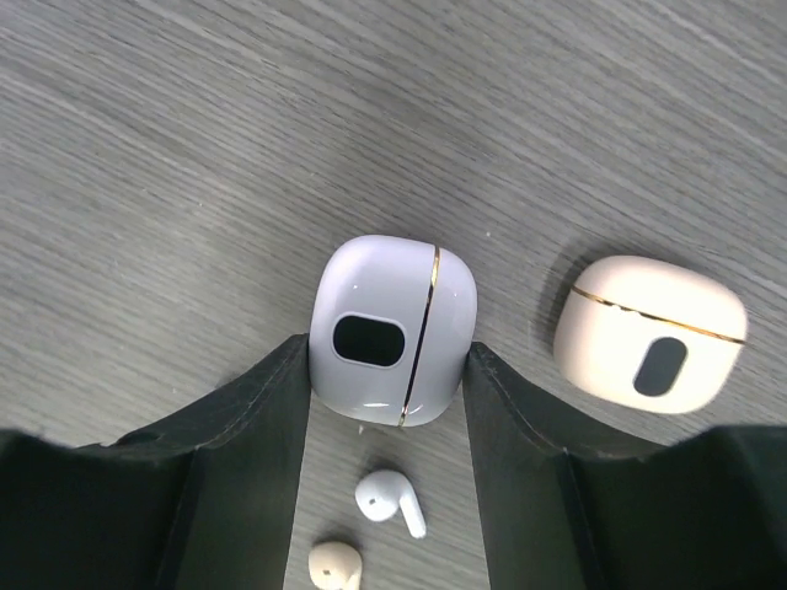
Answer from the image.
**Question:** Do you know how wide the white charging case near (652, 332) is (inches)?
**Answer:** About 2.0 in.

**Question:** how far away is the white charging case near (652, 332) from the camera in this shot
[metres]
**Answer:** About 0.134 m.

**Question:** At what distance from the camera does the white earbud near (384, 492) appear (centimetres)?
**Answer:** About 16.2 cm.

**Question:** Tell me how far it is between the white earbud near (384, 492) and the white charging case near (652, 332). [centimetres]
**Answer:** About 9.8 cm.

